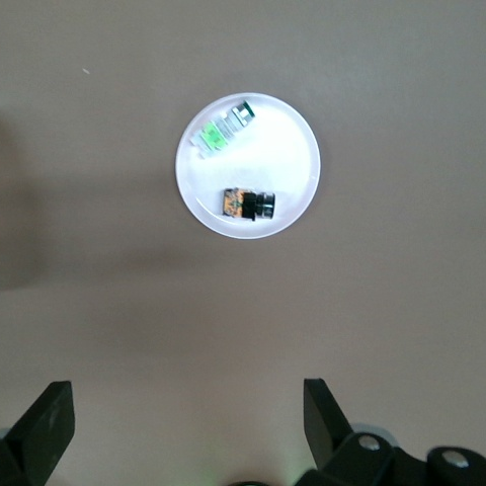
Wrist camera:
Would the gripper have to move left or right to meet the pink plate located at (293, 182)?
[A] right [B] left
[A] right
How far forward until the jaws are level with the pink plate located at (293, 182)?
[A] 9.5 inches [B] 14.5 inches
[B] 14.5 inches
As seen by the hand camera, should the hand move up or down to line up on the pink plate located at (293, 182)?
[A] down [B] up
[B] up
